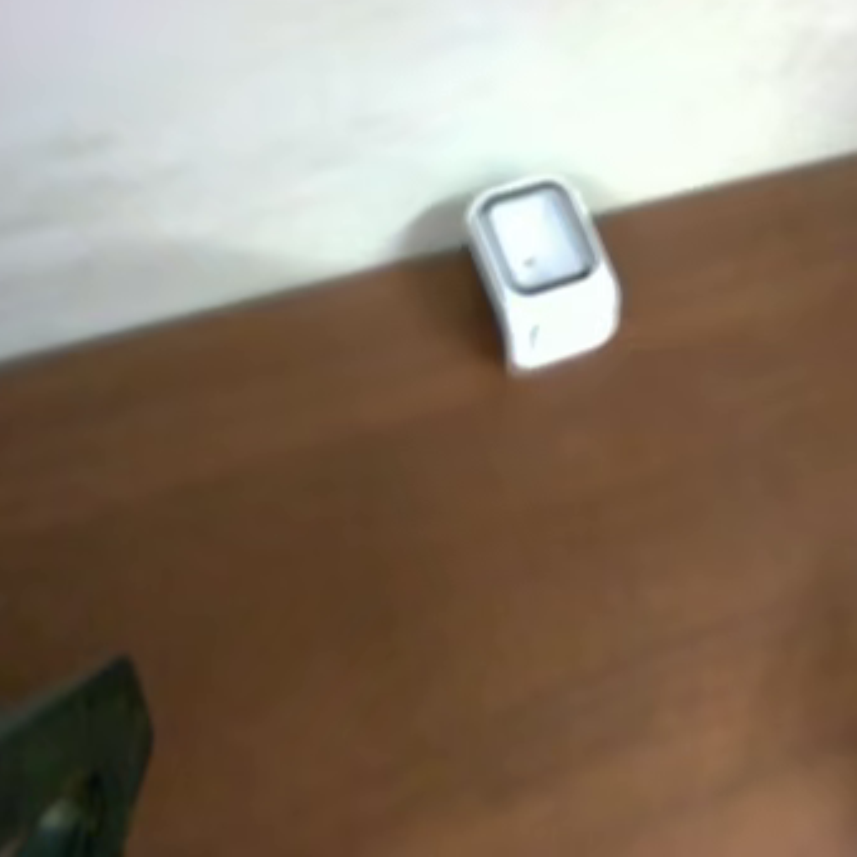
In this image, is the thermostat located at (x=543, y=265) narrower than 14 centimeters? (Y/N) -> Y.
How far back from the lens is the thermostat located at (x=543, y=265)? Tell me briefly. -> The z-distance from the camera to the thermostat located at (x=543, y=265) is 24.3 inches.
